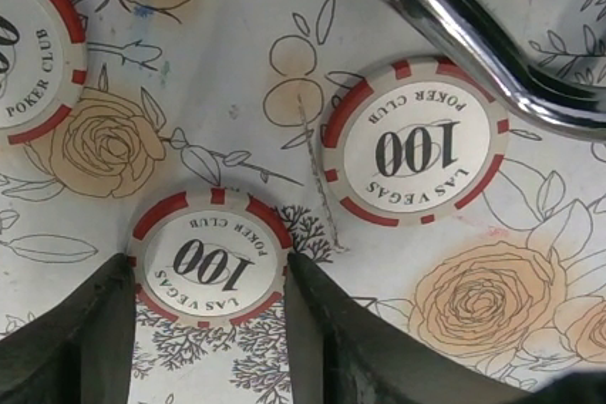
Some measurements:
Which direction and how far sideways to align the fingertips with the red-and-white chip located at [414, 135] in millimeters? Right: 45 millimetres.
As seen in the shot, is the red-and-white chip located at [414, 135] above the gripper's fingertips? Yes.
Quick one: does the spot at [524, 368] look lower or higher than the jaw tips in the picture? Lower.
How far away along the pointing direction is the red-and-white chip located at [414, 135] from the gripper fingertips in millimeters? 14 millimetres.
